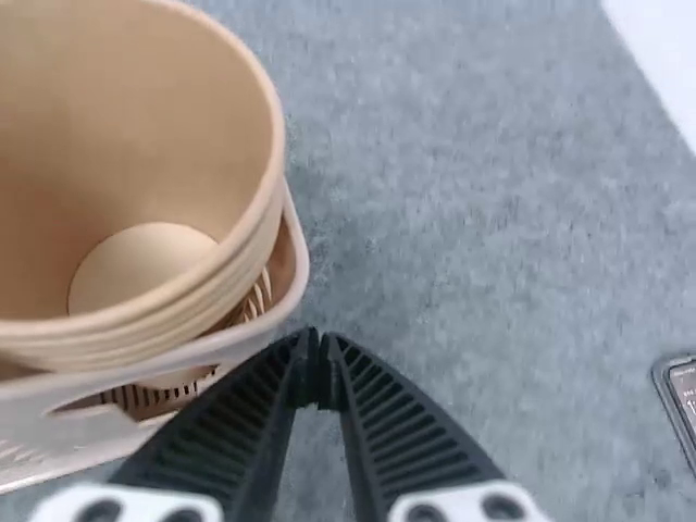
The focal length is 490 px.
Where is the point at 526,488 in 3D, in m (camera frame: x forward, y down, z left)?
(0.266, 0.123, -0.098)

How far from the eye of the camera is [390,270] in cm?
30.3

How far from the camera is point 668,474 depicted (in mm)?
288

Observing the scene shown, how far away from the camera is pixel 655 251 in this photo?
357 mm

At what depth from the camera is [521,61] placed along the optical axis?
0.410 meters

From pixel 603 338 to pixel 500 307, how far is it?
0.232 ft

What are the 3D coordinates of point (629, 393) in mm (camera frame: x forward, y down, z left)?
(305, 82, -175)

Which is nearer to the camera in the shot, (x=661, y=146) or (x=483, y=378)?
(x=483, y=378)

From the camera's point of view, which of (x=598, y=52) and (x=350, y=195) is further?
(x=598, y=52)

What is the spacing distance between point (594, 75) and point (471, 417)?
32.0 cm

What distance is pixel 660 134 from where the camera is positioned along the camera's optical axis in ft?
1.352

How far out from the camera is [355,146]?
13.24 inches

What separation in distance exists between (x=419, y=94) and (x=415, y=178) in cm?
7.6

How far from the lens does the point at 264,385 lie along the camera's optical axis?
0.106m

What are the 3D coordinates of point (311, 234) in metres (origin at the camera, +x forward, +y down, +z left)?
(0.302, -0.015, 0.020)

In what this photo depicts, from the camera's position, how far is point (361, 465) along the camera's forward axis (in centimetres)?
8.8

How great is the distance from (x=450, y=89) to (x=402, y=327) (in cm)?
19.7

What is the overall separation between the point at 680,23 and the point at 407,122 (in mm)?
285

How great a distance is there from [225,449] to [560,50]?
1.485 ft

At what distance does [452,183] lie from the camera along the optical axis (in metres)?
0.342

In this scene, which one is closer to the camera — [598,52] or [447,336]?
[447,336]
